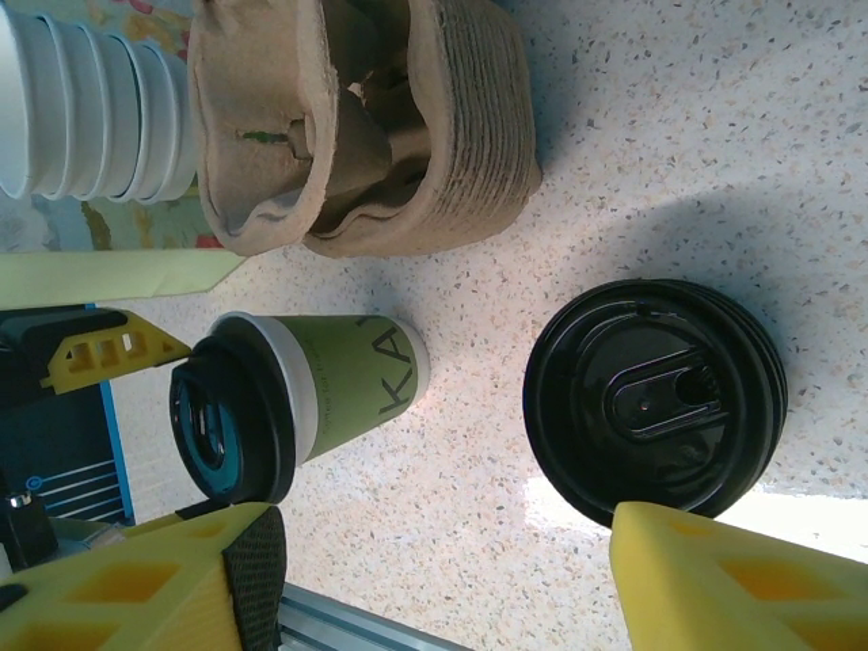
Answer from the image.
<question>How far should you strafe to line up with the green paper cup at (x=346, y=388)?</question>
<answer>Left 0.047 m.</answer>
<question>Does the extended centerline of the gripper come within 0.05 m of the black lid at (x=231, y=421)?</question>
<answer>No.</answer>
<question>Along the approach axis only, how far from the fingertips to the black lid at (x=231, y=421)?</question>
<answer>0.120 m.</answer>
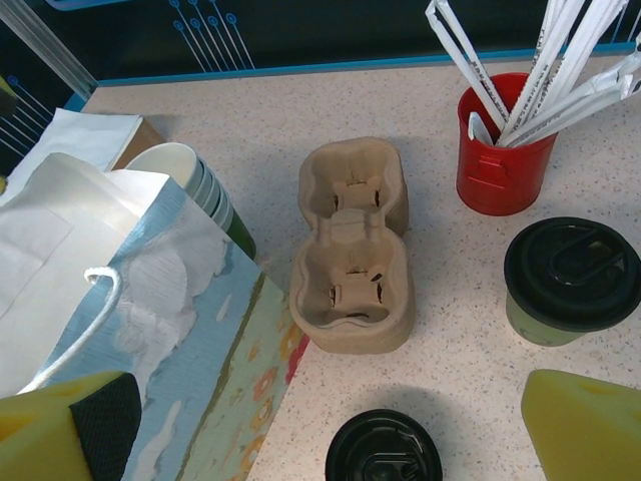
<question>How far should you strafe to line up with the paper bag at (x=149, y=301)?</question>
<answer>Left 0.096 m.</answer>
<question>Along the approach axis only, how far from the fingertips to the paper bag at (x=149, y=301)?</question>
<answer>0.109 m.</answer>
